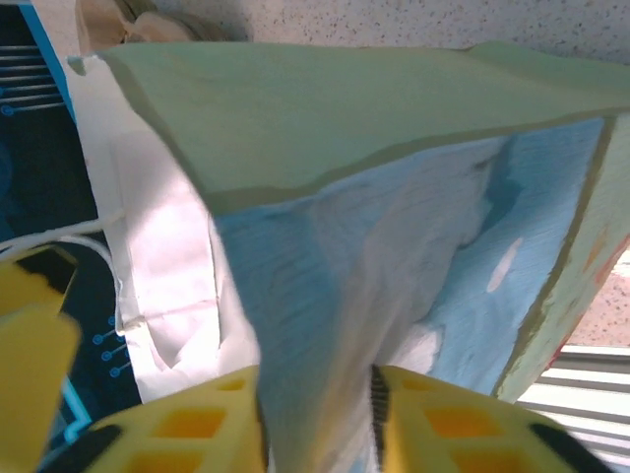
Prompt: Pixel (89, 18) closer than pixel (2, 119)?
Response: yes

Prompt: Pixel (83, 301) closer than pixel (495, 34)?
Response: no

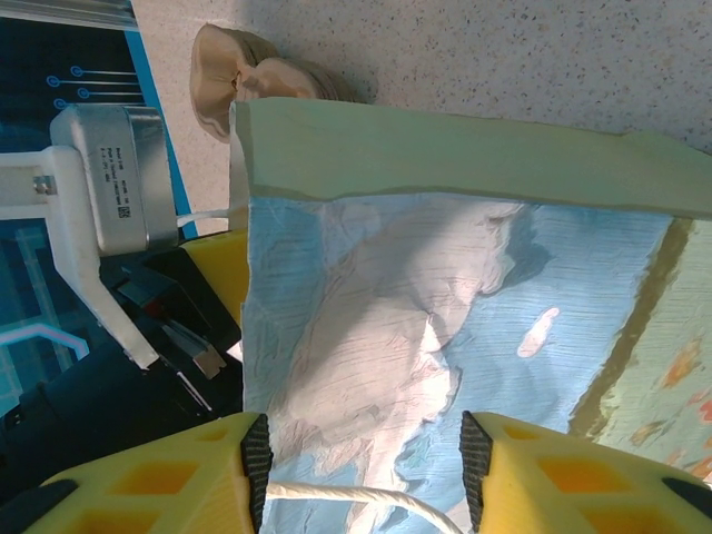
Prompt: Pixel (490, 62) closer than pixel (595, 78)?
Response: no

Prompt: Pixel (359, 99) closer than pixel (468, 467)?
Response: no

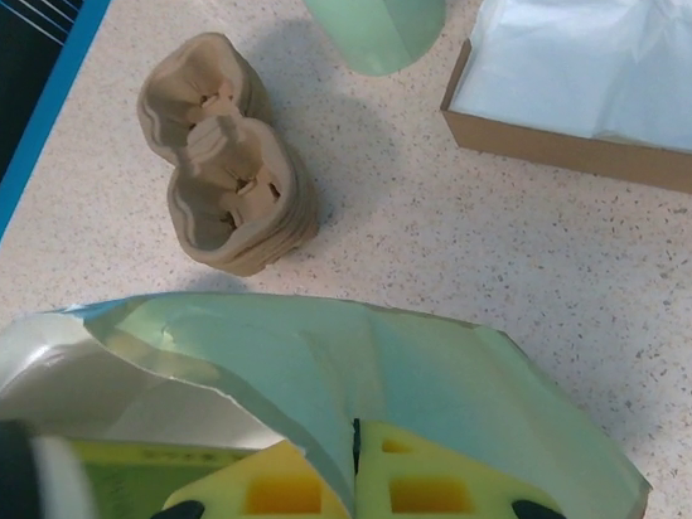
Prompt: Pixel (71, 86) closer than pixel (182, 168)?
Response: no

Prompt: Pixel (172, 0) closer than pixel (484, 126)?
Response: no

